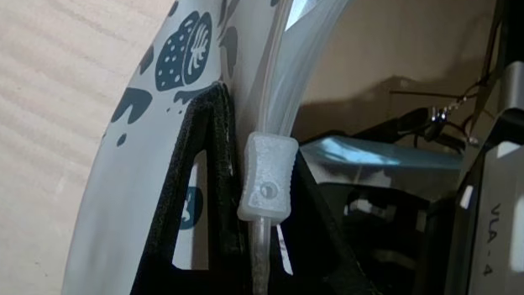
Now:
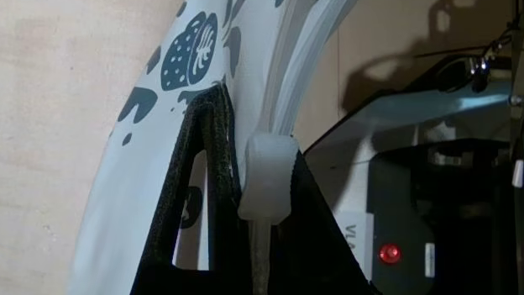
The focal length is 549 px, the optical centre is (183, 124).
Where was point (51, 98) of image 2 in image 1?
out of view
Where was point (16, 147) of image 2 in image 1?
out of view
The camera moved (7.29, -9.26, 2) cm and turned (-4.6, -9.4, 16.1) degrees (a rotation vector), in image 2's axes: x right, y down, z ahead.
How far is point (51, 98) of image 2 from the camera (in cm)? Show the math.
Same point in image 1: out of view, so can't triangulate
Depth ≈ 25.2 cm
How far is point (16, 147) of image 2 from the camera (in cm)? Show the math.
Same point in image 1: out of view, so can't triangulate
Depth ≈ 24.7 cm
